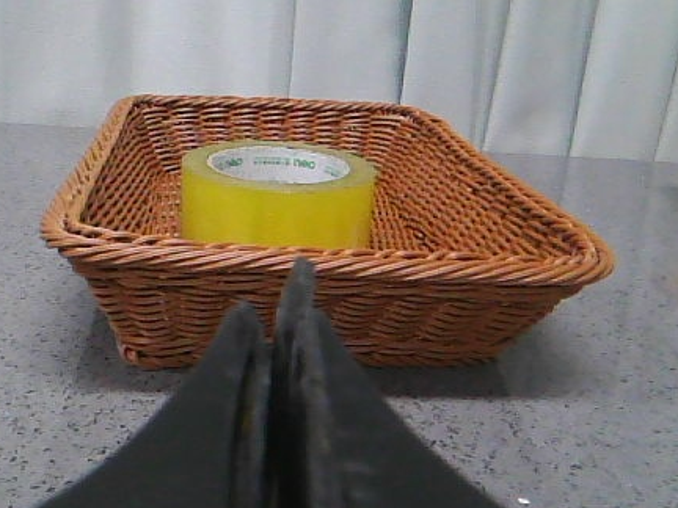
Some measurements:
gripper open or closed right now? It looks closed, with the dark fingers together.
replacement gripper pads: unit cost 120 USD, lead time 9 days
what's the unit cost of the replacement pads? 120 USD
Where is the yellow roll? in the wicker basket
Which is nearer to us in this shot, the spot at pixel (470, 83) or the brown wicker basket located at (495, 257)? the brown wicker basket located at (495, 257)
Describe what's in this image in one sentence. A brown wicker basket holding a roll of yellow tape sits on a speckled grey surface, with dark gripper fingers in the foreground and a pale curtain-like backdrop behind.
